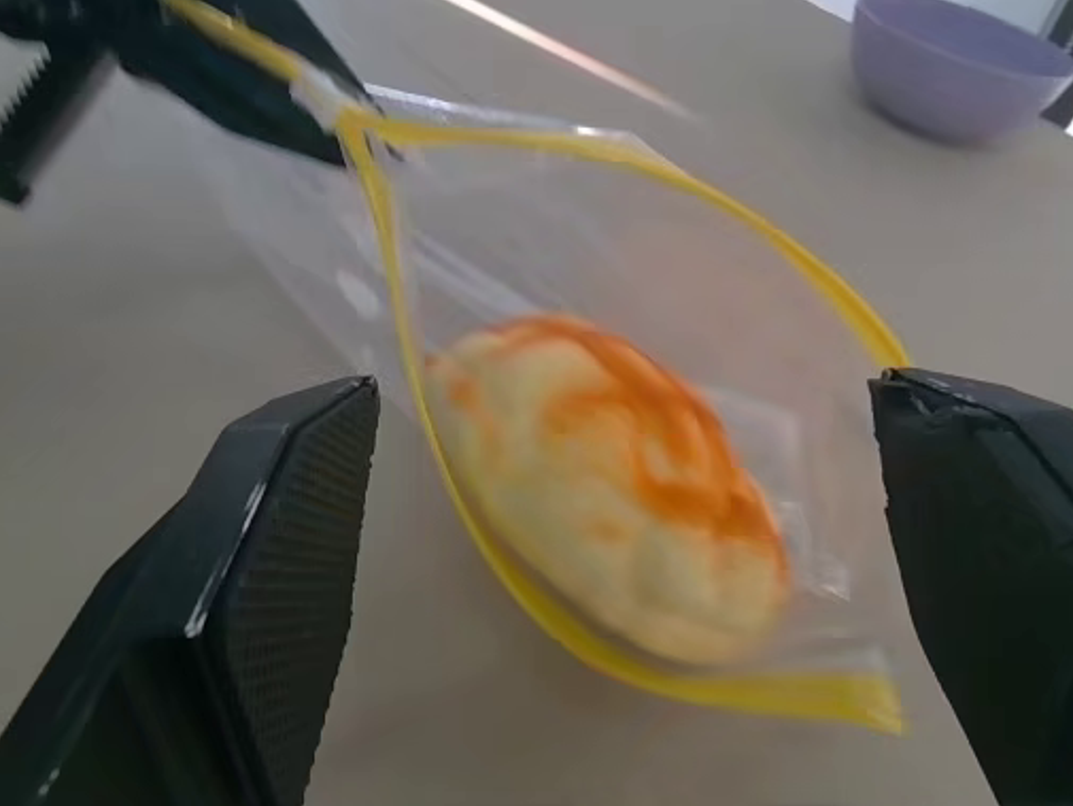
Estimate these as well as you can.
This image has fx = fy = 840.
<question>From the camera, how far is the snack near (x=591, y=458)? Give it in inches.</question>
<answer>7.0 in</answer>
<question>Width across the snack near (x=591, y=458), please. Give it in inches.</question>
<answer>2.1 in</answer>
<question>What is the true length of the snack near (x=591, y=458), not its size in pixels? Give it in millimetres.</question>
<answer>93 mm</answer>
